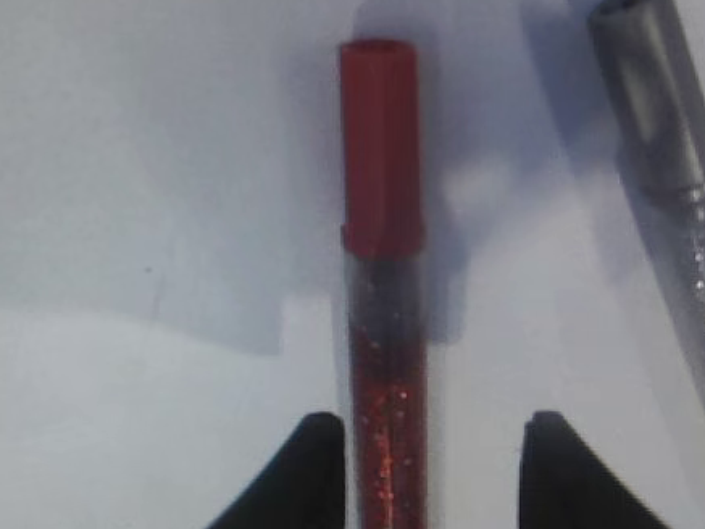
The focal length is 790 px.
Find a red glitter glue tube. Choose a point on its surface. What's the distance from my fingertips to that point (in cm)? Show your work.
Where the fingertips would meet: pixel (434, 469), depth ≈ 12.0 cm
Red glitter glue tube: pixel (384, 354), depth ≈ 13.7 cm
Ahead = object depth − fingertip depth = 13.7 − 12.0 = 1.7 cm
Right of the fingertips ≈ -0.8 cm
Down from the fingertips ≈ -1.6 cm
Straight-line distance = √(ahead² + right² + down²) = √(1.7² + (-0.8)² + (-1.6)²) = 2.5 cm
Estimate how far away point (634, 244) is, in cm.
14.2
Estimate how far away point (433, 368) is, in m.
0.15
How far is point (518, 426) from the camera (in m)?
0.16
